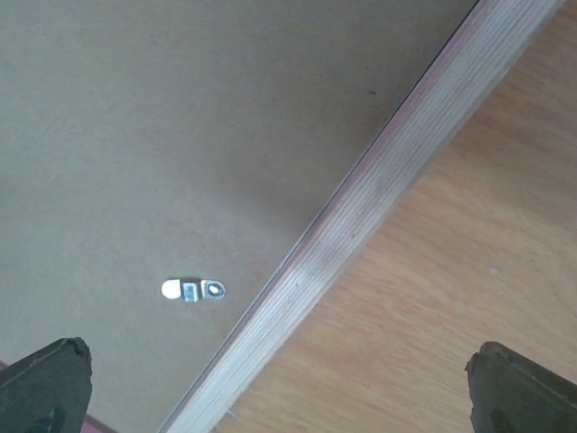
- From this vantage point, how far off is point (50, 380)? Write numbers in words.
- seventy-seven millimetres
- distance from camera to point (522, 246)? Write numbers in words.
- one hundred thirty-seven millimetres
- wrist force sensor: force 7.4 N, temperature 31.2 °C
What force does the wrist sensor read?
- The wrist sensor reads a force of 7.4 N.
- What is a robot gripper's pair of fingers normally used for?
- Grasping and holding objects
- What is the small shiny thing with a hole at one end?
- It is a small bent metal bracket or clip.
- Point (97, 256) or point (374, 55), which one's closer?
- point (374, 55)
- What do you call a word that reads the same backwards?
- A word that reads the same backwards is called a palindrome.
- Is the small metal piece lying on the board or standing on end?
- Lying flat
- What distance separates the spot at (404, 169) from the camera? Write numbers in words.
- one hundred twenty-eight millimetres
